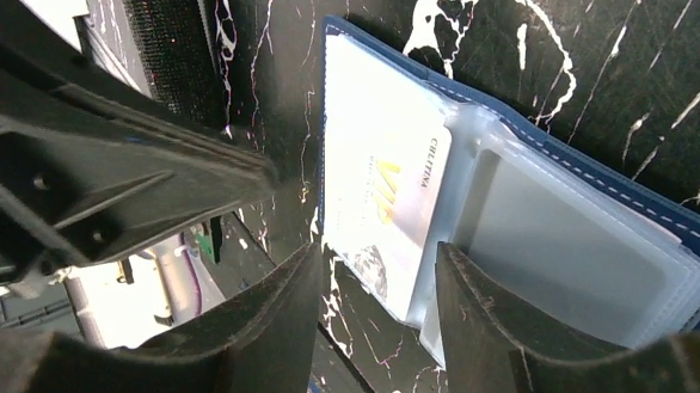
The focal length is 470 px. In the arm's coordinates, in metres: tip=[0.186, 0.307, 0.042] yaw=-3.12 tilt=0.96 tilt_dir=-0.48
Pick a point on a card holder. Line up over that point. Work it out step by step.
Card holder: at (630, 268)
Where the gripper would land: (415, 238)
Error right in the picture ~ 0.067 m
Error up in the picture ~ 0.024 m, after correcting for the viewing angle (in raw pixels, the point is below the landing spot)
Picture right, in the arm's axes = (cos(yaw), sin(yaw)) = (cos(-3.12), sin(-3.12)) = (-1.000, -0.022)
Picture up, in the arm's axes = (-sin(yaw), cos(yaw)) = (0.022, -1.000)
Move = error right * picture right + error up * picture up = 0.067 * (-1.000, -0.022) + 0.024 * (0.022, -1.000) = (-0.066, -0.025) m
Target = tip + move = (0.186, 0.307) + (-0.066, -0.025) = (0.120, 0.282) m
Distance to move = sqrt((-0.066)**2 + (-0.025)**2) = 0.071 m
Lined up to begin with (within 0.02 m)? 0.071 >= 0.02, so no
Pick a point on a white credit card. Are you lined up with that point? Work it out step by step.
White credit card: at (386, 134)
Where the gripper would land: (415, 238)
Error right in the picture ~ -0.015 m
Error up in the picture ~ 0.033 m
Picture right, in the arm's axes = (cos(yaw), sin(yaw)) = (cos(-3.12), sin(-3.12)) = (-1.000, -0.022)
Picture up, in the arm's axes = (-sin(yaw), cos(yaw)) = (0.022, -1.000)
Move = error right * picture right + error up * picture up = -0.015 * (-1.000, -0.022) + 0.033 * (0.022, -1.000) = (0.016, -0.033) m
Target = tip + move = (0.186, 0.307) + (0.016, -0.033) = (0.202, 0.274) m
Distance to move = sqrt(0.016**2 + (-0.033)**2) = 0.037 m
Lined up (within 0.02 m)? 0.037 >= 0.02, so no
